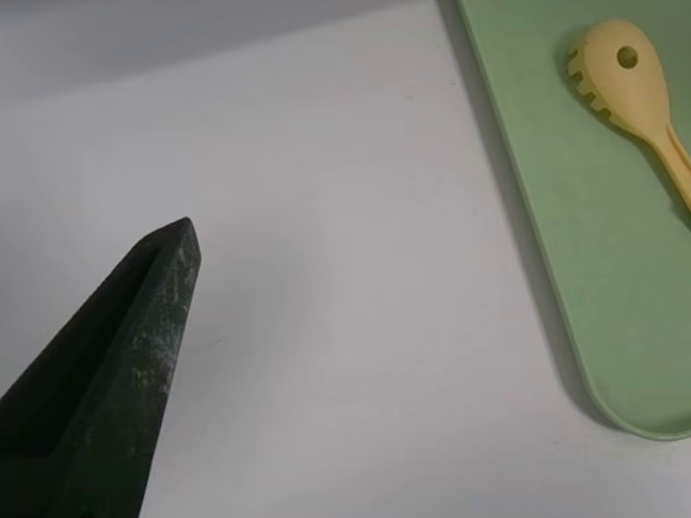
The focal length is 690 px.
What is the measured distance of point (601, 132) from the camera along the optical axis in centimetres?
30.8

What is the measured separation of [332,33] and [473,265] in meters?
0.128

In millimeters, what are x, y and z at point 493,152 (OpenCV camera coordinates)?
(68, -48, 310)

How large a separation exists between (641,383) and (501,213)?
0.095m

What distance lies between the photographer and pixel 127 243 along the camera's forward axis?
0.309m

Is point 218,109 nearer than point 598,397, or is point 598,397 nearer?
point 598,397

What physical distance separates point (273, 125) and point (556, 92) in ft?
0.430

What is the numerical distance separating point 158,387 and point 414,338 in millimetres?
200

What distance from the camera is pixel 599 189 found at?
0.303 m

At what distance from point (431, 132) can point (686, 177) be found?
11.6cm

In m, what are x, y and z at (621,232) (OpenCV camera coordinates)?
(0.124, -0.012, 0.299)

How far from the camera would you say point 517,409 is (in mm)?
288

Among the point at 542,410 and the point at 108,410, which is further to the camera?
the point at 542,410

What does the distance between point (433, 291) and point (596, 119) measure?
0.362 feet

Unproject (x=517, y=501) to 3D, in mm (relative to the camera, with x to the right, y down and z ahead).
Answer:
(72, 101, 281)

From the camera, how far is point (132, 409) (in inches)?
3.67

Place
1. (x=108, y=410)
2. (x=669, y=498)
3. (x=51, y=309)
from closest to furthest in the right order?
(x=108, y=410)
(x=669, y=498)
(x=51, y=309)

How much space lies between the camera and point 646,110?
295 millimetres

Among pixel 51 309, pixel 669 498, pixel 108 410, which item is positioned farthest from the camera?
pixel 51 309

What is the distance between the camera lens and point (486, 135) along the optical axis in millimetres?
312

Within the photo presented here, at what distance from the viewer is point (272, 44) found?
0.325m

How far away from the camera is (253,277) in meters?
0.304

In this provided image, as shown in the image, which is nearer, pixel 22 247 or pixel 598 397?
pixel 598 397
